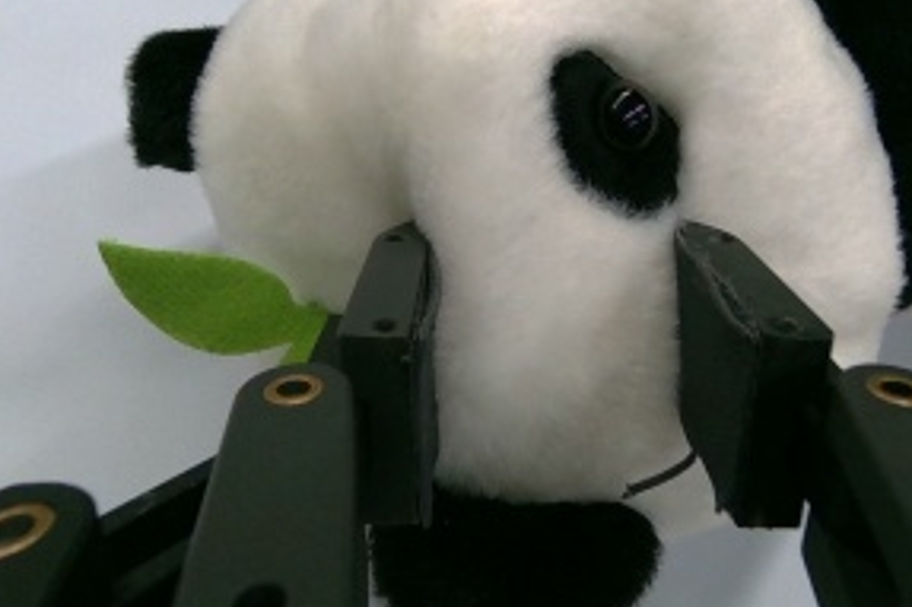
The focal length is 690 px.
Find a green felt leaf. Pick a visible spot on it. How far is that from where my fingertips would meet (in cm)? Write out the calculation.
Where the fingertips would meet: at (551, 287), depth: about 11.4 cm
Green felt leaf: at (214, 300), depth: about 13.1 cm
Ahead = object depth - fingertip depth = 13.1 - 11.4 = 1.7 cm
Right of the fingertips: about -6.3 cm
Down from the fingertips: about 0.4 cm
Straight-line distance = sqrt(ahead^2 + right^2 + down^2) = sqrt(1.7^2 + (-6.3)^2 + 0.4^2) = 6.5 cm
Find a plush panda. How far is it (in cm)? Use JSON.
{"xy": [570, 65], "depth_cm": 11.3}
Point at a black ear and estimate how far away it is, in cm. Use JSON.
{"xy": [166, 65], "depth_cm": 14.9}
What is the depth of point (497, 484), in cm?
10.1
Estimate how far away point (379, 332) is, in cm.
7.2
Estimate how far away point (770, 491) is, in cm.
7.6
